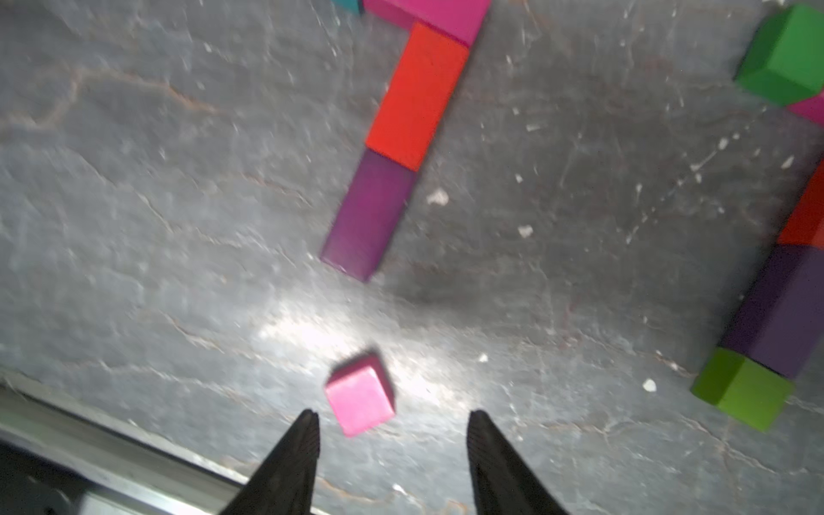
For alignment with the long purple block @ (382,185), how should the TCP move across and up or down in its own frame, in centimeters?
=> To line the gripper up with the long purple block @ (382,185) in its own frame, it should move 1.0 centimeters left and 5.3 centimeters up.
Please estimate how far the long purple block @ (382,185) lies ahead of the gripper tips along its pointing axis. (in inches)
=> Roughly 3.4 inches ahead of the tips.
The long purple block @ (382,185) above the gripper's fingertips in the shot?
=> Yes.
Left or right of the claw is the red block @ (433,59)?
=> Right, as far as I can tell.
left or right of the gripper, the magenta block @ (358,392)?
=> I'd say left.
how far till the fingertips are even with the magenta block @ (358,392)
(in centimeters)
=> 4.8 centimeters.
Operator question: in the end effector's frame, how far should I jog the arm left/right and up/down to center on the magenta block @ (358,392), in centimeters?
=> The in-plane displacement from the gripper axis to the magenta block @ (358,392) amounts to 2.3 centimeters left and 4.3 centimeters down.
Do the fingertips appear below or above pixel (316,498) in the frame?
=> In the frame, the fingertips are above pixel (316,498).
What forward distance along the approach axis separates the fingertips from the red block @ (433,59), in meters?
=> The red block @ (433,59) is 0.106 meters ahead.
